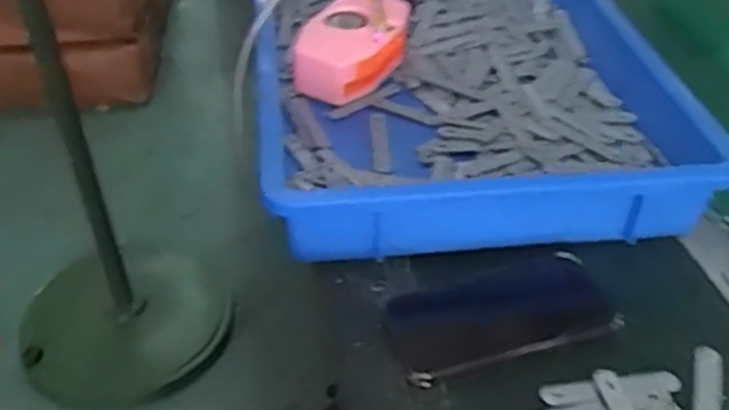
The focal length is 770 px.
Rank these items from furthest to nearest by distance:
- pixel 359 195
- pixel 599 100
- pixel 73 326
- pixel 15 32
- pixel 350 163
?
pixel 15 32
pixel 73 326
pixel 599 100
pixel 350 163
pixel 359 195

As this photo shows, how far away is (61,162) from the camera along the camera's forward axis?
2068mm

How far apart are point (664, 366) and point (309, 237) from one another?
0.878 ft

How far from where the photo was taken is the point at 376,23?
76.9 centimetres

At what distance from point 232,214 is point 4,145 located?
72.6cm

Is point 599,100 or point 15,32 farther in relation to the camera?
point 15,32

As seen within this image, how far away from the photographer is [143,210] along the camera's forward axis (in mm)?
1845

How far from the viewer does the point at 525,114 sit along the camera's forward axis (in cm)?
74.8

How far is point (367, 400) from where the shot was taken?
0.52 m

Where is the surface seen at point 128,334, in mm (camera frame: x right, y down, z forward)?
(-457, 250, 1482)

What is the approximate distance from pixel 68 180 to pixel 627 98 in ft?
5.47

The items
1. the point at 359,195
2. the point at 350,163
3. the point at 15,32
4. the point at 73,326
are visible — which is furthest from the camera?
the point at 15,32

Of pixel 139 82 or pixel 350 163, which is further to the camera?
pixel 139 82

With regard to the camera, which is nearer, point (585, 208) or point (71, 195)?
point (585, 208)

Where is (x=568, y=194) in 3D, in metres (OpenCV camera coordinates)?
(0.154, -0.008, 0.576)

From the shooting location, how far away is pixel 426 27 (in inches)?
34.10

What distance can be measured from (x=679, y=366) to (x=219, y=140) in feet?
5.29

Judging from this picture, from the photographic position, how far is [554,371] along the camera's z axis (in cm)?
52.1

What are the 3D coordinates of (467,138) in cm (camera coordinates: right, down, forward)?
(9.7, -6.2, 72.0)

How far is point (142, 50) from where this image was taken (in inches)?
78.64

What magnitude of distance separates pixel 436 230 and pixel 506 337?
100mm

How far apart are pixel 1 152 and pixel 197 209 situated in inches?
24.80

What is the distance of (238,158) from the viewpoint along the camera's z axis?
1.95m
